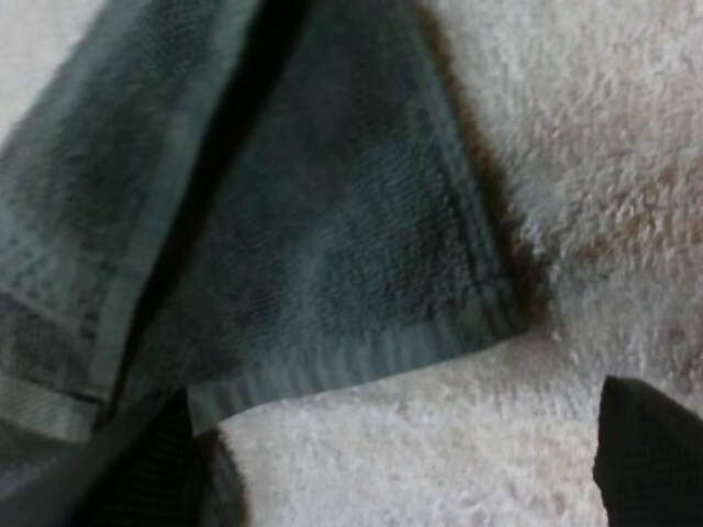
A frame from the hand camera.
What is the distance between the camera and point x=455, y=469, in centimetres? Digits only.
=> 17.8
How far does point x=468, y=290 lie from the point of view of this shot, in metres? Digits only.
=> 0.163
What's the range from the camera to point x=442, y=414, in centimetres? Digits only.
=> 17.7
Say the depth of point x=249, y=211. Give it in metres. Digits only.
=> 0.198
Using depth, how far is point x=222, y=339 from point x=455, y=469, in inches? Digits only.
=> 3.3
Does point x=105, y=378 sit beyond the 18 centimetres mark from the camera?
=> Yes
